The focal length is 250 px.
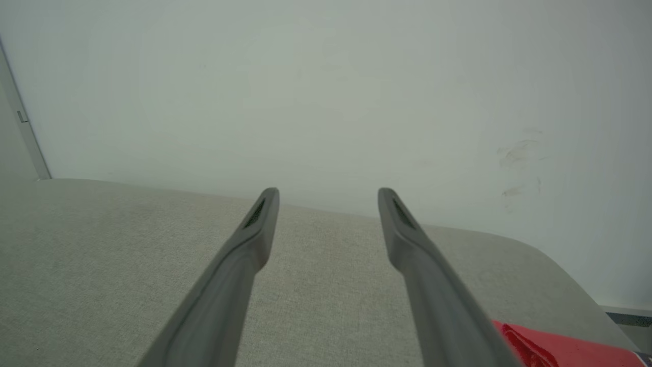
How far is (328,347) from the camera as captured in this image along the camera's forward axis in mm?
230

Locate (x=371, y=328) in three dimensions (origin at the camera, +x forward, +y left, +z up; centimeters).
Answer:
(25.0, -4.7, -14.9)

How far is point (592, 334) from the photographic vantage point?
0.857 ft

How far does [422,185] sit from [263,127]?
1.341 ft

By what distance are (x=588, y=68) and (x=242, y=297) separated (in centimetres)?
69.9

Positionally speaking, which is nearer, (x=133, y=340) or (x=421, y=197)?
(x=133, y=340)

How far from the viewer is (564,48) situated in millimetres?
450

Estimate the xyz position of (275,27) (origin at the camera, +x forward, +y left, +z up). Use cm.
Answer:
(53.3, 10.5, 32.8)

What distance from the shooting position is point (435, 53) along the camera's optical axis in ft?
1.623

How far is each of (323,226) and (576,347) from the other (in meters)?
0.323

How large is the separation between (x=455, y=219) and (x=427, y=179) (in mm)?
129

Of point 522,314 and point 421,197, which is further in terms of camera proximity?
point 421,197

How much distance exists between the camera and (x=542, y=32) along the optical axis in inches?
17.67

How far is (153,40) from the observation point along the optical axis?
59.1 cm

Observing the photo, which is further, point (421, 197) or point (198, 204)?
point (421, 197)

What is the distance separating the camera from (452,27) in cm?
47.4

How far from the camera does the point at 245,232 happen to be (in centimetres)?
8.4

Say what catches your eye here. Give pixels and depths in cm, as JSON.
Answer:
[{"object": "garment", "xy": [560, 348], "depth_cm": 20.7}]
